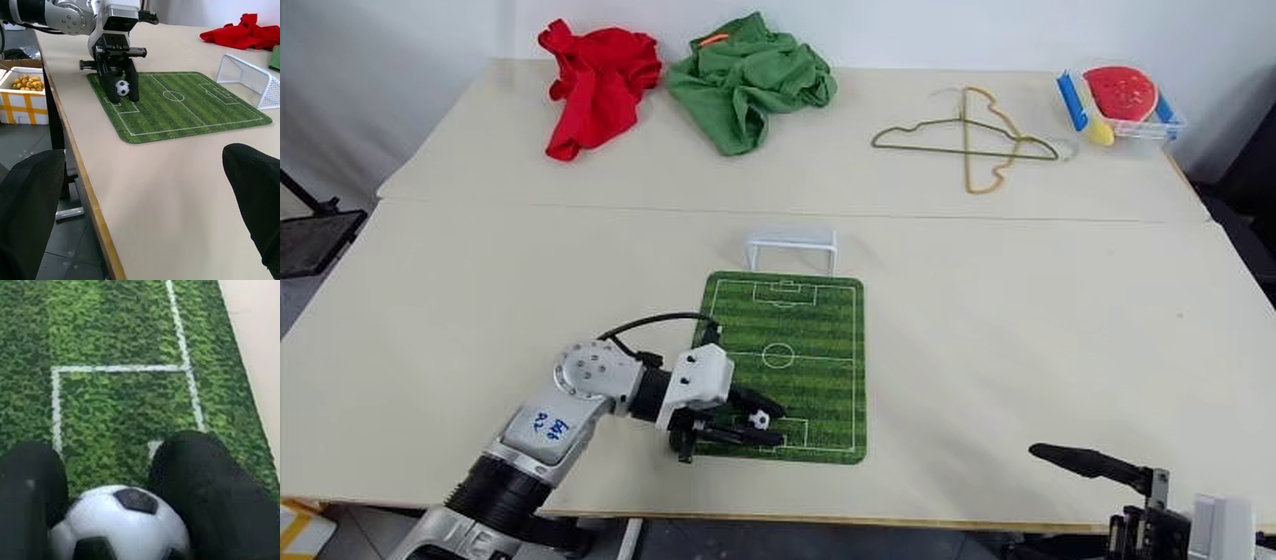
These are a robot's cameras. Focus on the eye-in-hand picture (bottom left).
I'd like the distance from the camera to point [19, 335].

12.8 centimetres.

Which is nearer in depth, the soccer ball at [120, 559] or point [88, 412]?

The soccer ball at [120, 559].

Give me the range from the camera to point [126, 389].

11.8 centimetres.

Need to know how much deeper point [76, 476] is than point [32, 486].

3.1 centimetres.

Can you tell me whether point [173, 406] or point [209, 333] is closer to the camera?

Point [173, 406].

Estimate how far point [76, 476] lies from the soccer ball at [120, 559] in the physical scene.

3.5 centimetres.

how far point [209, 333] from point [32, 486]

7.7 centimetres.

